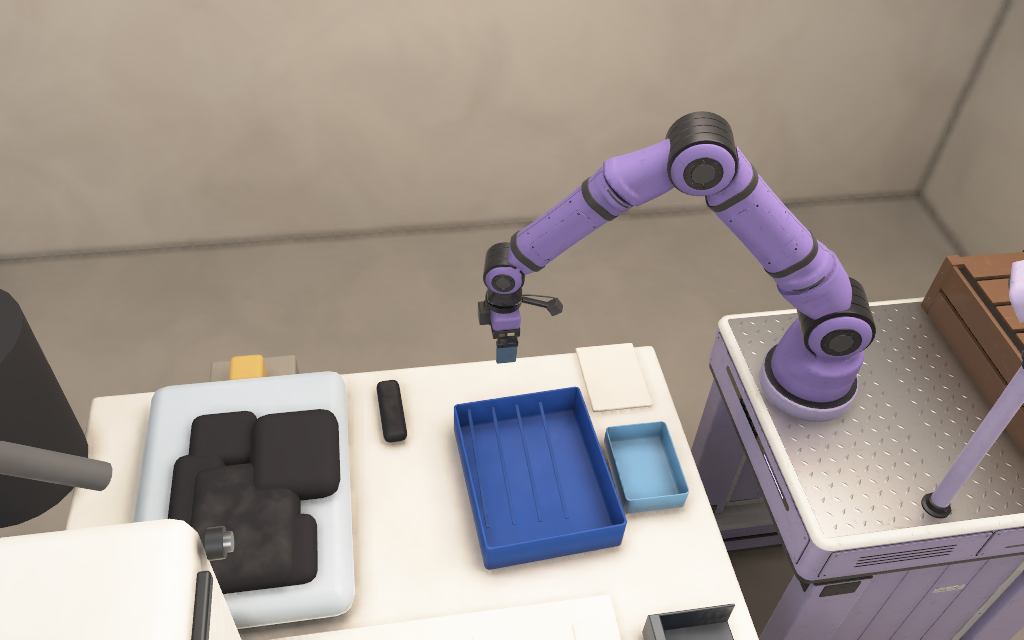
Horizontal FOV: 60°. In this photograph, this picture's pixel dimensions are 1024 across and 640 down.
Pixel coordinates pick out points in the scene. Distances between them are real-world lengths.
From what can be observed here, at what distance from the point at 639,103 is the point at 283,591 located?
231.7cm

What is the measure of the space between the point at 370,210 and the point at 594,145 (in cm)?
89.4

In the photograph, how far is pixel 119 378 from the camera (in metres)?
2.96

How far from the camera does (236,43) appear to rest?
2868 mm

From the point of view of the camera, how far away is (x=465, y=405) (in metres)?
1.84

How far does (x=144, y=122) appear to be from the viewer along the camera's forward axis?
3.02 metres

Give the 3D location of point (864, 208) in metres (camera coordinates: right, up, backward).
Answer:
(1.488, 0.471, -3.767)

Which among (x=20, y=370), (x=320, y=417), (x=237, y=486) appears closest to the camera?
(x=20, y=370)

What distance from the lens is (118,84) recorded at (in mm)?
2905

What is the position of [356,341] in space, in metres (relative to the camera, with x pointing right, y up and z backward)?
(-0.544, -0.075, -3.123)

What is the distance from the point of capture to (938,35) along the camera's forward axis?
3278mm

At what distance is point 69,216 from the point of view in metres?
3.24

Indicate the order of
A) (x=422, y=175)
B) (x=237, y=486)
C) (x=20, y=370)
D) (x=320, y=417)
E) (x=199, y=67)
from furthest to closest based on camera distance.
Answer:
(x=422, y=175) > (x=199, y=67) > (x=320, y=417) > (x=237, y=486) > (x=20, y=370)

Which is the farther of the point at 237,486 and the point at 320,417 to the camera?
the point at 320,417

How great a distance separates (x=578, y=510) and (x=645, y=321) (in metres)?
1.58

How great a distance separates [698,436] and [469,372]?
64.2cm

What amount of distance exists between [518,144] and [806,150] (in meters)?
1.18

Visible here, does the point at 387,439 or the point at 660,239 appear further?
the point at 660,239

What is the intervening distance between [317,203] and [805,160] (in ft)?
6.39

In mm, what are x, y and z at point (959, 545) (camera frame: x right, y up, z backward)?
(823, -415, -1642)

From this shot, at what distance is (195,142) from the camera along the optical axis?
3.10 m

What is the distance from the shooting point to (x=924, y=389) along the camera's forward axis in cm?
182.5

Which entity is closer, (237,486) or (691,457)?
(237,486)
